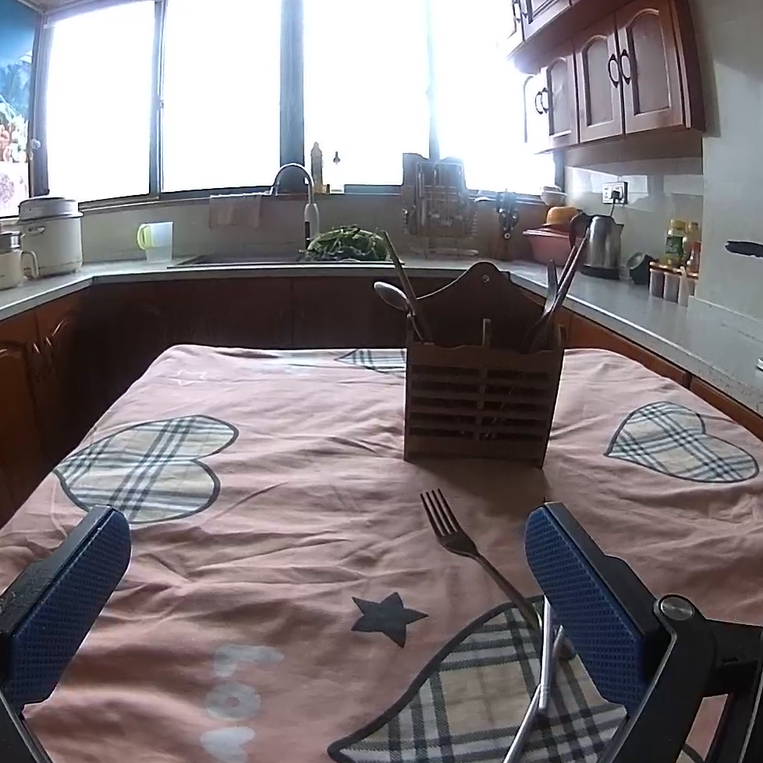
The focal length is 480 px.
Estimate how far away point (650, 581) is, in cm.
25.7
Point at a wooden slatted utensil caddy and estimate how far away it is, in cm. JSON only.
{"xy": [478, 400], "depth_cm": 42.7}
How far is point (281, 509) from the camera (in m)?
0.373
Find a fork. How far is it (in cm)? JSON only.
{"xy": [448, 530], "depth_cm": 34.4}
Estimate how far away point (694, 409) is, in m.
0.506
